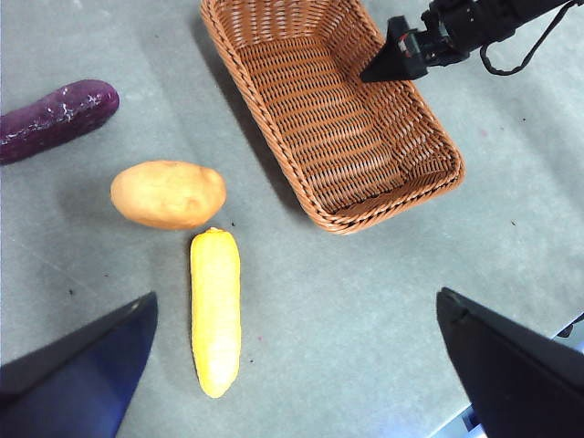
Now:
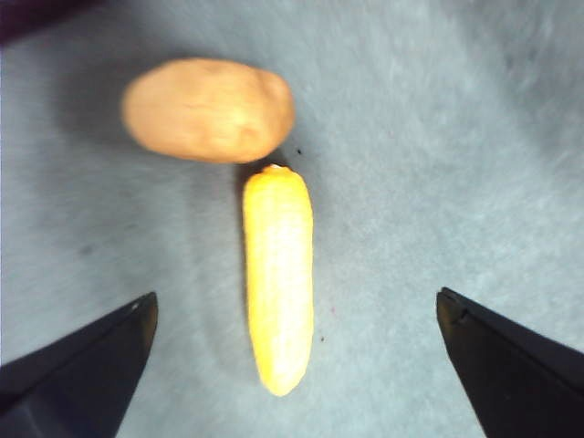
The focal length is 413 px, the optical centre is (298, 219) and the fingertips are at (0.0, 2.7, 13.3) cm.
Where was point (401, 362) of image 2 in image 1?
[315, 381]
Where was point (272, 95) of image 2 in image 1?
[209, 180]
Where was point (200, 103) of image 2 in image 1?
[161, 183]
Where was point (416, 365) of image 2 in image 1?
[328, 383]
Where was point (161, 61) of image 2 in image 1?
[136, 164]
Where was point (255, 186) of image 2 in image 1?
[198, 239]
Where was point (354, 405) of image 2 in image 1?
[278, 416]
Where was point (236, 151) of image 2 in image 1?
[184, 214]
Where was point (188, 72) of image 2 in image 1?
[154, 167]
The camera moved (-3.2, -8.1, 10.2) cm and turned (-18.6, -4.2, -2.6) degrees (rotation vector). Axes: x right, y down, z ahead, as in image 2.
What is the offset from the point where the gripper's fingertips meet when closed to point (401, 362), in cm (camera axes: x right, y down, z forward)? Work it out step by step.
Same point in image 1: (315, 381)
Lens distortion: small
With the camera's turn undone = (315, 381) rotated by (18.6, 4.2, 2.6) degrees = (340, 241)
Shift in y = 241 - 362 = -121 px
Pixels from centre = 241 - 219 = 22 px
Depth = (focal length * move down - pixels from centre * move ahead) / shift = (413 * (-8.1) - 22 * 10.2) / (-121) = (-3345.3 - 224.4) / (-121) = -3569.7 / (-121) = 29.5 cm
Right of the camera ~ 7.2 cm
Down from the camera ~ 10.2 cm
Offset = (right, down, depth) - fingertips = (7.2, 10.2, 29.5) - (0.0, 2.7, 13.3) = (7.2, 7.5, 16.2) cm
Between the fingers? no
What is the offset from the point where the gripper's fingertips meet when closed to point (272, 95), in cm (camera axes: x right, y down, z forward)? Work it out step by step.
Same point in image 1: (209, 180)
Lens distortion: small
With the camera's turn undone = (209, 180) rotated by (18.6, 4.2, 2.6) degrees = (239, 33)
Shift in y = 33 - 95 = -62 px
Pixels from centre = 33 - 219 = -186 px
Depth = (focal length * move down - pixels from centre * move ahead) / shift = (413 * (-8.1) - (-186) * 10.2) / (-62) = (-3345.3 - (-1897.2)) / (-62) = -1448.1 / (-62) = 23.4 cm
Right of the camera = (x - centre x) * depth / focal length = (272 - 298) * 23.4 / 413 = -1.5 cm
Down from the camera = (y - centre y) * depth / focal length = (95 - 219) * 23.4 / 413 = -7.0 cm
Offset = (right, down, depth) - fingertips = (-1.5, -7.0, 23.4) - (0.0, 2.7, 13.3) = (-1.5, -9.7, 10.1) cm
Between the fingers? no
